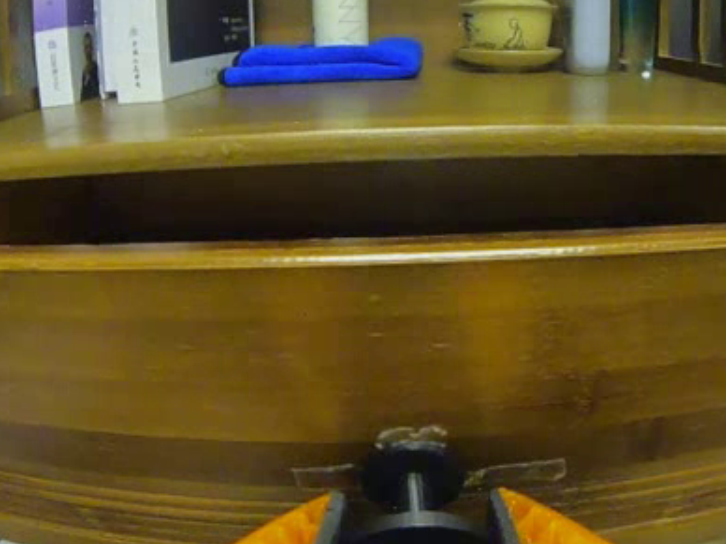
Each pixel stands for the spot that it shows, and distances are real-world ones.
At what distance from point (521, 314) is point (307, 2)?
0.478 metres

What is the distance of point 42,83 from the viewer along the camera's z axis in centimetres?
37.9

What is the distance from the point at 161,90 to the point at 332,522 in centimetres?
31.7

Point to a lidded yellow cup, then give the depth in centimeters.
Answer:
[509,25], 40.5 centimeters

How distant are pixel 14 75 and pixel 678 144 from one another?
408 mm

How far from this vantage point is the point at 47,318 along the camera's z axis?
0.148 meters

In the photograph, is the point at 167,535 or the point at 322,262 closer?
the point at 322,262

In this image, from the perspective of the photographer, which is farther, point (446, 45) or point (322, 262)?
point (446, 45)

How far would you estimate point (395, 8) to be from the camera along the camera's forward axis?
0.514m

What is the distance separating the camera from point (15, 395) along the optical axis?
159 mm

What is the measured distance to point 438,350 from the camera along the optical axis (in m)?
0.146

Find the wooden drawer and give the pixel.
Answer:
(399, 348)

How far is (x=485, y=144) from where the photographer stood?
23.5 centimetres

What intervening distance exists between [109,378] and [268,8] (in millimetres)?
471

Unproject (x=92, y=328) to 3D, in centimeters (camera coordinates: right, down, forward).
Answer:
(-7.0, 1.7, 14.8)

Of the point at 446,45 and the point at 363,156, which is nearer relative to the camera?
the point at 363,156

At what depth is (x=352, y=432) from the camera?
0.512 feet

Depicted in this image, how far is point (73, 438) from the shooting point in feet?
0.536

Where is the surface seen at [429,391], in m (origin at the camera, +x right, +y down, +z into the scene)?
(0.016, 0.035, 0.150)

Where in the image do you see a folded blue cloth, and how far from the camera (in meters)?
(324, 60), 0.397 meters
